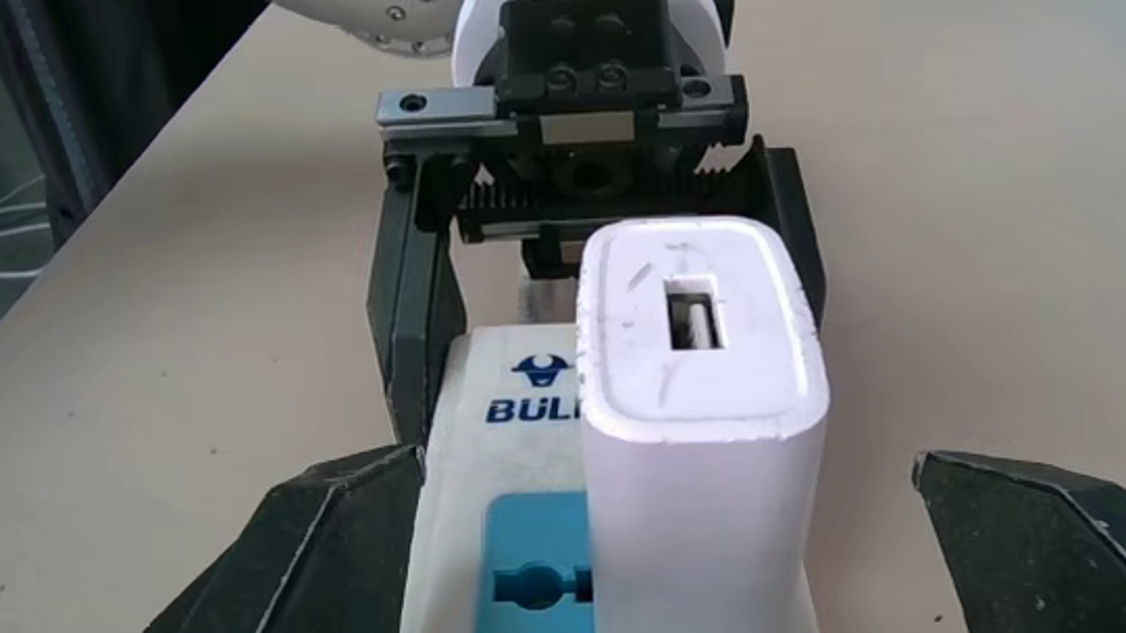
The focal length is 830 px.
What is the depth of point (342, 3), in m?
0.256
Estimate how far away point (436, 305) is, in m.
0.171
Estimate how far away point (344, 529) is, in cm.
7.5
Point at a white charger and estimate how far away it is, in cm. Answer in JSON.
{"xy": [700, 459], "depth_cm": 8.6}
